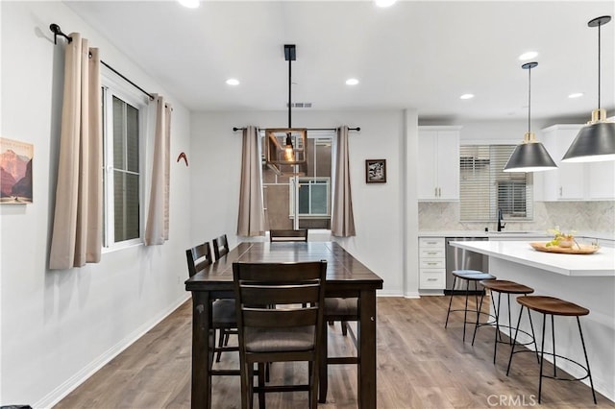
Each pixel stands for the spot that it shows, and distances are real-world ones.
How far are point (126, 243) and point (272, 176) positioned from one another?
232 cm

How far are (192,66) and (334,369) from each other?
3065mm

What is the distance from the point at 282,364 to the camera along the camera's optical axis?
8.80 feet

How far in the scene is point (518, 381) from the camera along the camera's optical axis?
2383mm

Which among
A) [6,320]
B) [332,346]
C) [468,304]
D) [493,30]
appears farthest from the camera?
[468,304]

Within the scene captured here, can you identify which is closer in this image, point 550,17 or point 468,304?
point 550,17

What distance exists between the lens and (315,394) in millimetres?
1721

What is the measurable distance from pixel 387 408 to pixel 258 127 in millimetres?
3817

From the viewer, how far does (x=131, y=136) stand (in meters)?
3.32

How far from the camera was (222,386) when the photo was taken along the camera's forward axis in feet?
7.66

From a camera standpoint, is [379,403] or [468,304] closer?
[379,403]

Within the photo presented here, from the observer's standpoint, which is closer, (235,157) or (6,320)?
(6,320)

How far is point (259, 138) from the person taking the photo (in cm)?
472

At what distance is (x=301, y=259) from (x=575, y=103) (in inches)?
175

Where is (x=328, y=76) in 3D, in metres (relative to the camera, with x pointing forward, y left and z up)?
(3.46, -0.22, 1.37)

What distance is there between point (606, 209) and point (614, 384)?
13.0 ft

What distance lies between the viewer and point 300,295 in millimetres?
1671

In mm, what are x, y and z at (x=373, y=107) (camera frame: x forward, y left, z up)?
(4562, -926, 1373)

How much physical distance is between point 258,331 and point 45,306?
1.40 m

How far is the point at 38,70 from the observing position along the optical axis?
6.52ft

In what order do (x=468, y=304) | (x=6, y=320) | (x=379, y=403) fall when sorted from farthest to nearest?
(x=468, y=304) > (x=379, y=403) > (x=6, y=320)

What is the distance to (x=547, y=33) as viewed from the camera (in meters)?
2.57

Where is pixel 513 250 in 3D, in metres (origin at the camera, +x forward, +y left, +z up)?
(2.87, -1.82, -0.40)
